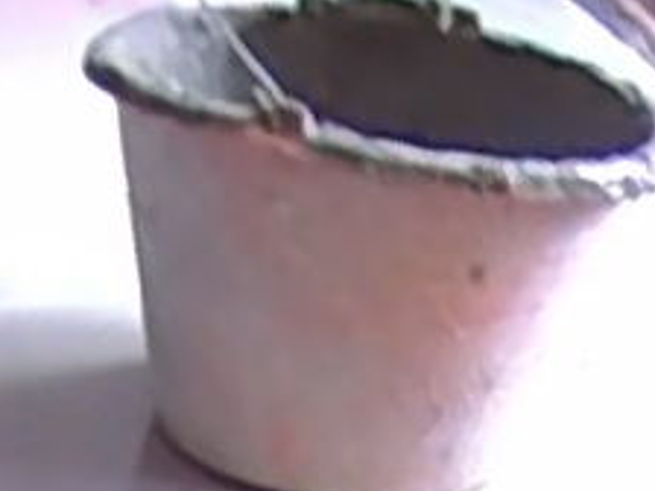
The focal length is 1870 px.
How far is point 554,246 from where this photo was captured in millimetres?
828

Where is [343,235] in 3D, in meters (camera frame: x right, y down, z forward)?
(0.007, -0.004, 0.796)

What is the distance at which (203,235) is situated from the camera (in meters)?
0.833

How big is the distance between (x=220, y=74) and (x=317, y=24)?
0.214 feet

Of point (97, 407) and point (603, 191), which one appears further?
point (97, 407)

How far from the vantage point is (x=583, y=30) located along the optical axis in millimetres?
1810

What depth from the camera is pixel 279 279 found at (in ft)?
2.695

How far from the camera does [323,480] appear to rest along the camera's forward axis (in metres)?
0.874

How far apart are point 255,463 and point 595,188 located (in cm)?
21.0

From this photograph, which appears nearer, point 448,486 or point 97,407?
point 448,486

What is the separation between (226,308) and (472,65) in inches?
8.06

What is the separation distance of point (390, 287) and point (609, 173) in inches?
4.21

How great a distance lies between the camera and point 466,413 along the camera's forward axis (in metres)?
0.854

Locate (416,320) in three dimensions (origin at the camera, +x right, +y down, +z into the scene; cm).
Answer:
(3.9, 3.3, 81.9)

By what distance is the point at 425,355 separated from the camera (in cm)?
82.9

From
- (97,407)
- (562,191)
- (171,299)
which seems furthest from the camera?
(97,407)

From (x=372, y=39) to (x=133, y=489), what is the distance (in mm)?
257

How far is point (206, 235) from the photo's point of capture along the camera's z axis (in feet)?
2.718

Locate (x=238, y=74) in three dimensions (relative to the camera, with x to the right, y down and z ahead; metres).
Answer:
(-0.047, -0.091, 0.992)

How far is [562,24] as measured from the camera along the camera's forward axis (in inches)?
71.58

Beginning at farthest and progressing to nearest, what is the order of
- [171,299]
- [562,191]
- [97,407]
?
[97,407] > [171,299] > [562,191]

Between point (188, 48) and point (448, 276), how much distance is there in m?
0.227
